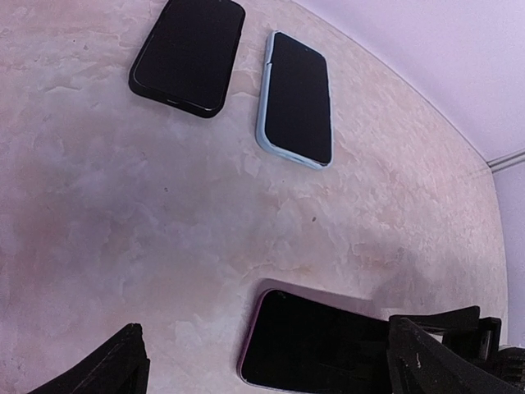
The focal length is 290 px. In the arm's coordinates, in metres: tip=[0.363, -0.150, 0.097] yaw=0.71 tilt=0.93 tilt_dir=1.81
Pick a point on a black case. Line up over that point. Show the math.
Black case: pixel (189, 53)
Going straight down, the gripper lands at: (191, 321)
Gap right in the picture ≈ -0.023 m
Gap up in the picture ≈ 0.195 m
Picture right, in the arm's axes = (cos(yaw), sin(yaw)) = (cos(0.71), sin(0.71)) = (0.758, 0.652)
Picture up, in the arm's axes = (-sin(yaw), cos(yaw)) = (-0.652, 0.758)
Move = gap right × picture right + gap up × picture up = -0.023 × (0.758, 0.652) + 0.195 × (-0.652, 0.758) = (-0.145, 0.133) m
Target = tip + move = (0.363, -0.150) + (-0.145, 0.133) = (0.218, -0.017) m
Length of the move = √((-0.145)² + 0.133²) = 0.197 m
Already lined up (within 0.02 m)? 0.197 ≥ 0.02, so no
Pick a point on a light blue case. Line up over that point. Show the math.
Light blue case: pixel (297, 98)
Going straight down, the gripper lands at: (191, 321)
Gap right in the picture ≈ 0.082 m
Gap up in the picture ≈ 0.187 m
Picture right, in the arm's axes = (cos(yaw), sin(yaw)) = (cos(0.71), sin(0.71)) = (0.758, 0.652)
Picture up, in the arm's axes = (-sin(yaw), cos(yaw)) = (-0.652, 0.758)
Move = gap right × picture right + gap up × picture up = 0.082 × (0.758, 0.652) + 0.187 × (-0.652, 0.758) = (-0.060, 0.195) m
Target = tip + move = (0.363, -0.150) + (-0.060, 0.195) = (0.303, 0.045) m
Length of the move = √((-0.060)² + 0.195²) = 0.204 m
Already lined up (within 0.02 m)? 0.204 ≥ 0.02, so no
